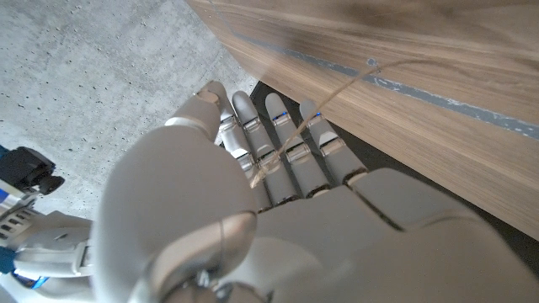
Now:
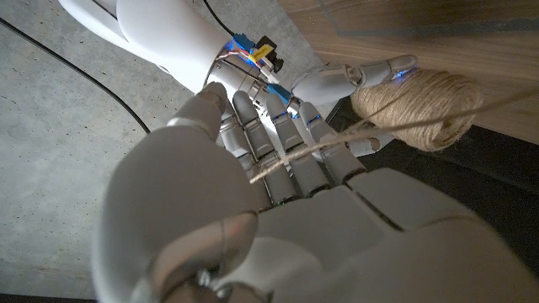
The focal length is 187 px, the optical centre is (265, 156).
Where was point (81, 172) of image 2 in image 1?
out of view
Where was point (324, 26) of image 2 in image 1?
[220, 23]
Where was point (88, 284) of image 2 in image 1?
out of view
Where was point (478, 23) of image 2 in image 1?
[319, 59]
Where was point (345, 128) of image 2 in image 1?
hidden
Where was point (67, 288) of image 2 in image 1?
out of view
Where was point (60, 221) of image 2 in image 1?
out of view
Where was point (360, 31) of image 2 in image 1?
[250, 38]
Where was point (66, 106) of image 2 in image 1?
out of view
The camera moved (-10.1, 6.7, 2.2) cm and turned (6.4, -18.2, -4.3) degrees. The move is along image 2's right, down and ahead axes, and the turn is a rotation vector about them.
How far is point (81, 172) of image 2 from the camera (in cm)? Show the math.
Match in image 1: out of view, so can't triangulate
Depth by eye ≈ 68.9 cm
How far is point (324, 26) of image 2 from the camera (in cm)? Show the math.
Match in image 1: (220, 23)
Lens distortion: small, but non-square pixels can throw off triangulation
Depth by eye ≈ 55.9 cm
